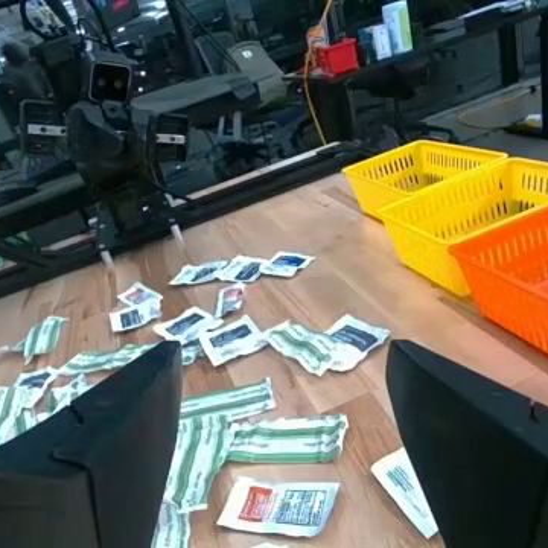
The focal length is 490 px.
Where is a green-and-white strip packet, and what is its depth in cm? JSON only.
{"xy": [285, 440], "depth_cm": 31.5}
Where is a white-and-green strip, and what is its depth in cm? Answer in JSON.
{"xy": [241, 402], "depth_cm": 36.0}
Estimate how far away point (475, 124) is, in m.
3.31
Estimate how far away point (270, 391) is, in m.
0.36
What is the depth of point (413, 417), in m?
0.09
